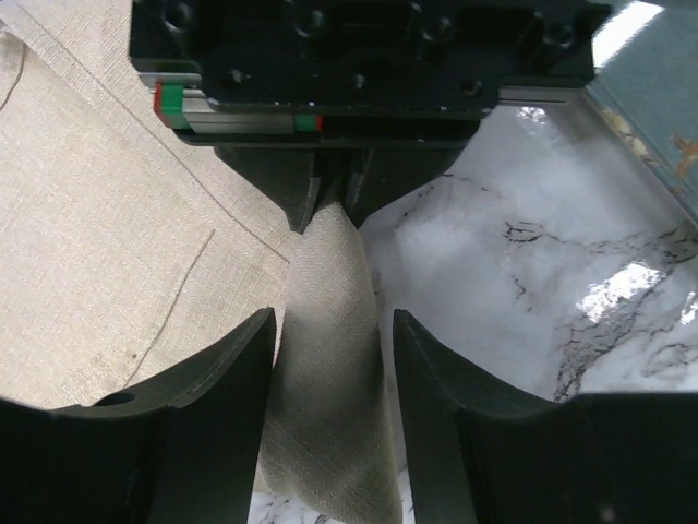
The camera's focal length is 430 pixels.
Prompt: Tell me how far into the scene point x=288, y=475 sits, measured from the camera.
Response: 13.7 centimetres

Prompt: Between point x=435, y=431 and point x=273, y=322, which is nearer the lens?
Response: point x=435, y=431

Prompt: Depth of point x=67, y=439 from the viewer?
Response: 4.4 centimetres

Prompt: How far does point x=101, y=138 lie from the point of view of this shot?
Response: 20.5 centimetres

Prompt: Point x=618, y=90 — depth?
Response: 14.5 centimetres

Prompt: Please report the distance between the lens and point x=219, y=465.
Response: 8.3 centimetres

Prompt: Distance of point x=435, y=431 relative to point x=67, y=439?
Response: 5.0 centimetres

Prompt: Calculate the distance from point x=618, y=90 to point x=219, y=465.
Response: 16.6 centimetres

